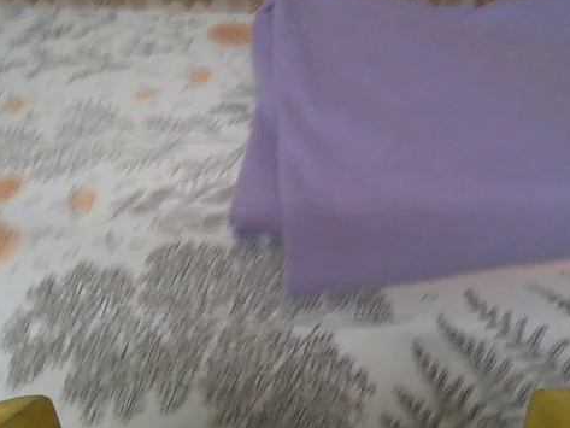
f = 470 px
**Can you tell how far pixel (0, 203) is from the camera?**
23.2 cm

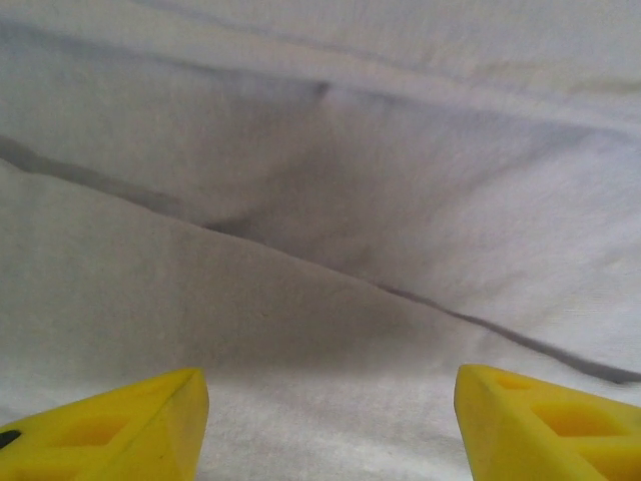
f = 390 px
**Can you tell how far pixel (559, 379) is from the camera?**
13.3 cm

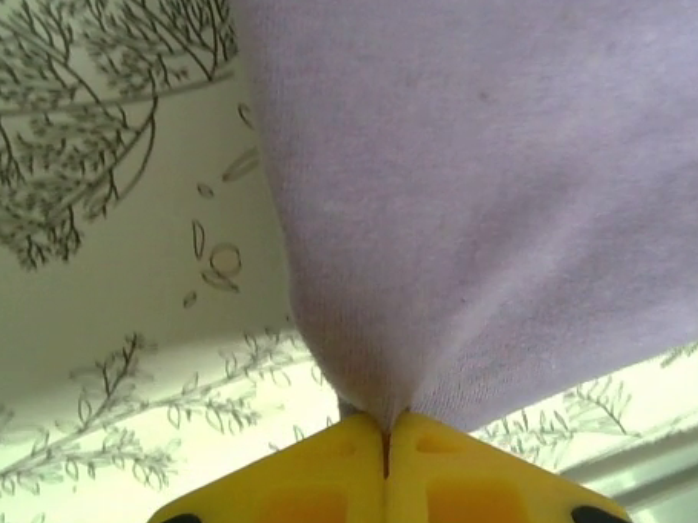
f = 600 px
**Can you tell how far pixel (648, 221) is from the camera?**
13.6 cm

